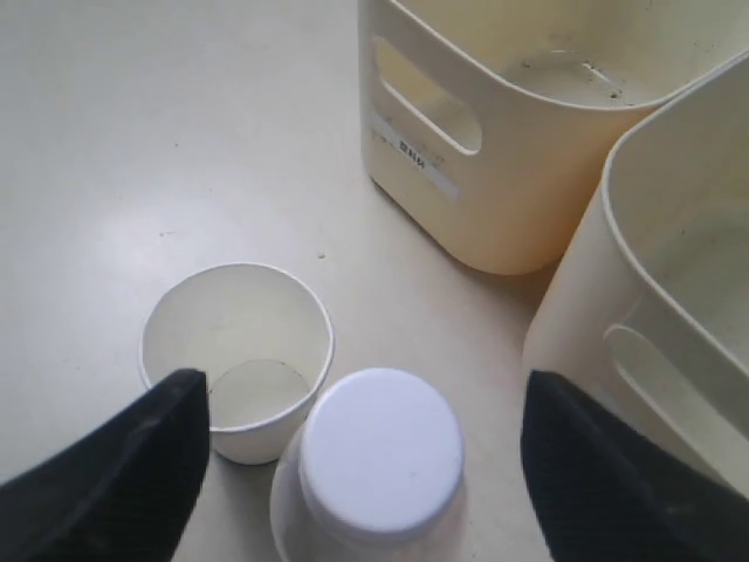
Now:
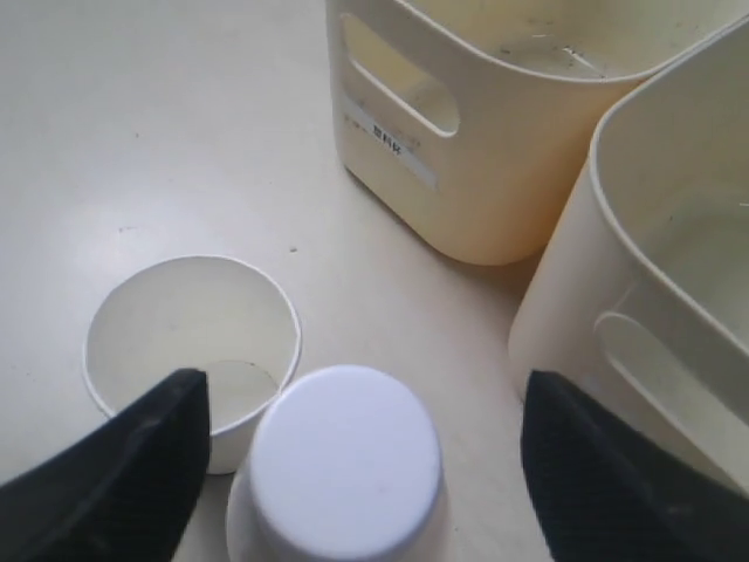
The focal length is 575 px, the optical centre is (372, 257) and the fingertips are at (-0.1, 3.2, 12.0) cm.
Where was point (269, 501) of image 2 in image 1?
[319, 482]
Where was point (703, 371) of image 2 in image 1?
[703, 384]
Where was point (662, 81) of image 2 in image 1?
[672, 111]
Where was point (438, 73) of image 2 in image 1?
[462, 96]
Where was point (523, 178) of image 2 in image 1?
[540, 195]
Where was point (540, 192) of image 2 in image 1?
[556, 208]
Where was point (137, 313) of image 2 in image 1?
[185, 315]
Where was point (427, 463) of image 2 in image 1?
[450, 455]
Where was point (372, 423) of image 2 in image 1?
[405, 418]
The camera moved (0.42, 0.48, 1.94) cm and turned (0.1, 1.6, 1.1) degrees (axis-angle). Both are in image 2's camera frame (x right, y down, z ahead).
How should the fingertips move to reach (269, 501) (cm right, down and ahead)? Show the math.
Same point in image 1: (319, 482)
Lens distortion: small
Corrected for the turn = (319, 482) rotated by (-0.1, -1.6, -1.1) degrees = (307, 485)
Shift in x = 307 − 269 = 38 px
Pixels from centre = 307 − 372 = -65 px
Depth = (focal length × move right − pixels from centre × move ahead) / shift = (575 × 0.42 − (-65) × 1.94) / 38 = (241.5 − (-126.1)) / 38 = 367.6 / 38 = 9.7 cm
Right of the camera = (x − centre x) × depth / focal length = (269 − 372) × 9.7 / 575 = -1.7 cm
Down from the camera = (y − centre y) × depth / focal length = (501 − 257) × 9.7 / 575 = 4.1 cm
Offset = (right, down, depth) − fingertips = (-1.7, 4.1, 9.7) − (-0.1, 3.2, 12.0) = (-1.6, 0.9, -2.3) cm
Between the fingers? yes
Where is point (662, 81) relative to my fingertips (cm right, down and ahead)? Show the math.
Same point in image 1: (672, 111)
Lens distortion: small
Corrected for the turn = (672, 111) rotated by (-0.1, -1.6, -1.1) degrees = (649, 109)
Shift in y = 109 − 81 = 28 px
Pixels from centre = 109 − 257 = -148 px
Depth = (focal length × move down − pixels from centre × move ahead) / shift = (575 × 0.48 − (-148) × 1.94) / 28 = (276 − (-287.12)) / 28 = 563.12 / 28 = 20.1 cm
Right of the camera = (x − centre x) × depth / focal length = (662 − 372) × 20.1 / 575 = 10.1 cm
Down from the camera = (y − centre y) × depth / focal length = (81 − 257) × 20.1 / 575 = -6.2 cm
Offset = (right, down, depth) − fingertips = (10.1, -6.2, 20.1) − (-0.1, 3.2, 12.0) = (10.2, -9.4, 8.1) cm
Between the fingers? no
